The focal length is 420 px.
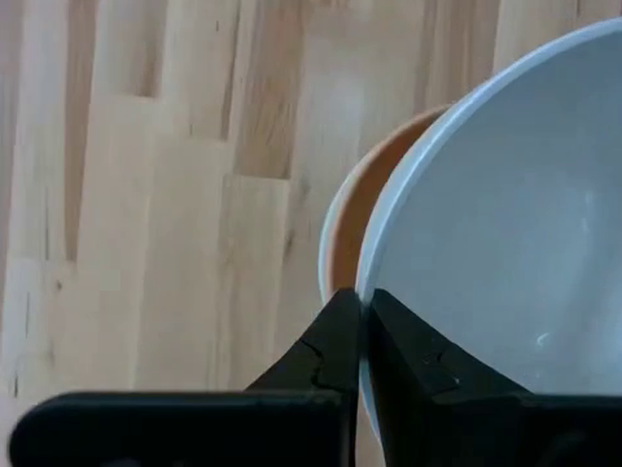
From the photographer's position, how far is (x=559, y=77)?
0.110m

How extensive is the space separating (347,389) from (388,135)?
24.6cm

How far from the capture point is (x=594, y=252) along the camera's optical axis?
0.138 m

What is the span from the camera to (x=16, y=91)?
27.7cm

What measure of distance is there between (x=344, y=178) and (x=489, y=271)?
0.536ft

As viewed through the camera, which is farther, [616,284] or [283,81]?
[283,81]

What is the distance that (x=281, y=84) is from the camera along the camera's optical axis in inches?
11.13

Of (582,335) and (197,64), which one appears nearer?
(582,335)

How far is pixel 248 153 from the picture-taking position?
0.283 m

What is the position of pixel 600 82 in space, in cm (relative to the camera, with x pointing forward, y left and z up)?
(11.3, -8.1, 4.2)

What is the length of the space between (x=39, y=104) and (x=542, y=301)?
1.011ft

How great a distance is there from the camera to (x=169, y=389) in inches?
11.22

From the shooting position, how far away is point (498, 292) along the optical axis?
0.137 m

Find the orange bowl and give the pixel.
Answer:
(368, 182)

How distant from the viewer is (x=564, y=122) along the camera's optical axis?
0.119 meters

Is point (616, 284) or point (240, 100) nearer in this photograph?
point (616, 284)

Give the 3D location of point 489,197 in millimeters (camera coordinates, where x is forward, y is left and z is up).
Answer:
(125, -54, 11)

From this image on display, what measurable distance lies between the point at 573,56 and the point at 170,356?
0.897 feet
